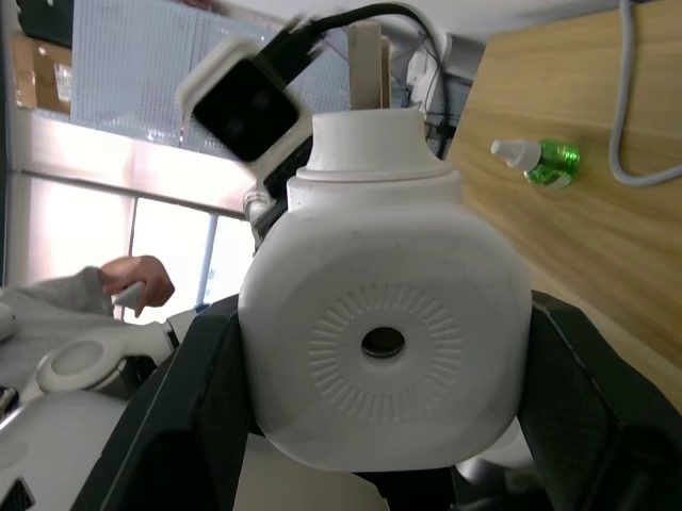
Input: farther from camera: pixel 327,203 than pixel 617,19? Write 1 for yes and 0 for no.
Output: 0
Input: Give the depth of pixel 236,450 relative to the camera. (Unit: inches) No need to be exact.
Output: 3 inches.
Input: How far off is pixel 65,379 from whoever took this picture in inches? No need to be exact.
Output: 11 inches.
